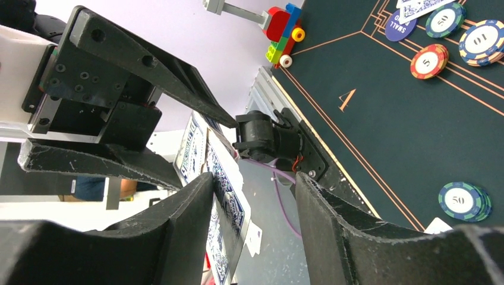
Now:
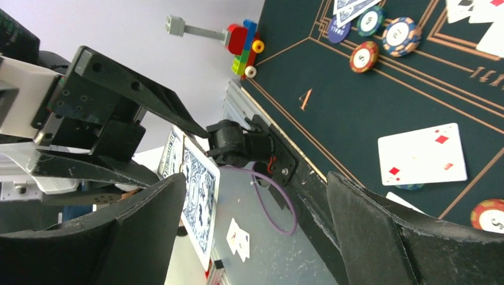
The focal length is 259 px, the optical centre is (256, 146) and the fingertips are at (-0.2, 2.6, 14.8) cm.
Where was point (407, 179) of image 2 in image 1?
[465, 208]
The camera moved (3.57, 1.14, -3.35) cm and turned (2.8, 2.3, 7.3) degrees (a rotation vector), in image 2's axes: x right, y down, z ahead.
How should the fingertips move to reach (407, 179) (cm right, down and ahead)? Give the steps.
Same point in image 1: (465, 208)
Lens distortion: small
Corrected for the turn = (465, 208) rotated by (-2.8, -2.3, -7.3) degrees = (457, 193)
Shift in x = 457 − 407 = 50 px
Pixels from centre = 457 − 256 = 201 px
Depth = (focal length × move right − pixels from centre × move ahead) ÷ shift = (259 × 3.57 − 201 × (-3.35)) ÷ 50 = (924.63 − (-673.35)) ÷ 50 = 1597.98 ÷ 50 = 32.0 cm
Right of the camera ≈ 18.8 cm
Down from the camera ≈ 4.2 cm
Offset = (right, down, depth) − fingertips = (18.8, 4.2, 32.0) − (-0.2, 2.6, 14.8) = (19.0, 1.6, 17.2) cm
Between the fingers? no
